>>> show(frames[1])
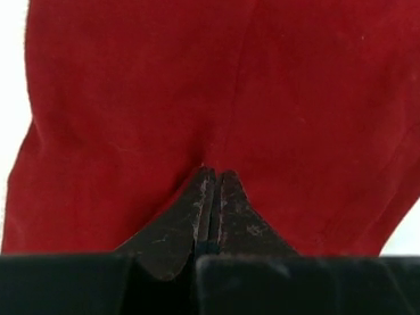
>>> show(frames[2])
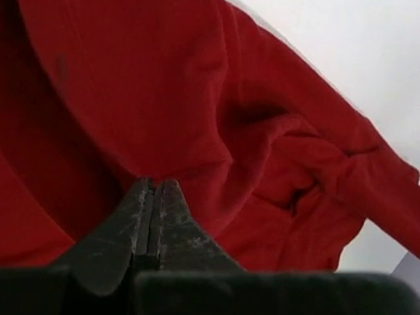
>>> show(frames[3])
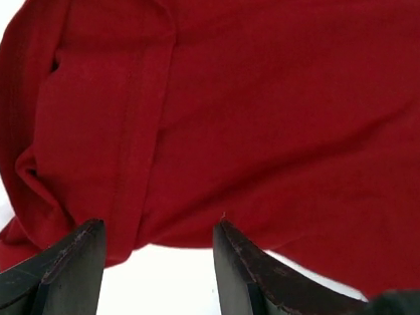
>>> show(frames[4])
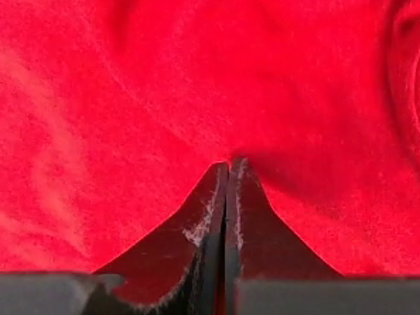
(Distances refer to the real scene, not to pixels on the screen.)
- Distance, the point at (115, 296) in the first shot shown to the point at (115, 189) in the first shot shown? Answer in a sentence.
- distance from the point at (115, 296) in the first shot shown to the point at (115, 189) in the first shot shown is roughly 17.8 centimetres
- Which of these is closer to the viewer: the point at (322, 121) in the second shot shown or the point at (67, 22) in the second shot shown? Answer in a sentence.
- Between the point at (322, 121) in the second shot shown and the point at (67, 22) in the second shot shown, the one that comes first in depth is the point at (67, 22) in the second shot shown.
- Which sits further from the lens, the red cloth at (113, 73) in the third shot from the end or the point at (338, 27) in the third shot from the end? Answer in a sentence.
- Of the point at (338, 27) in the third shot from the end and the red cloth at (113, 73) in the third shot from the end, the one with the larger depth is the point at (338, 27) in the third shot from the end.
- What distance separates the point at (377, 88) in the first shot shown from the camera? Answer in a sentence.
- In camera coordinates, the point at (377, 88) in the first shot shown has a depth of 21.4 centimetres.
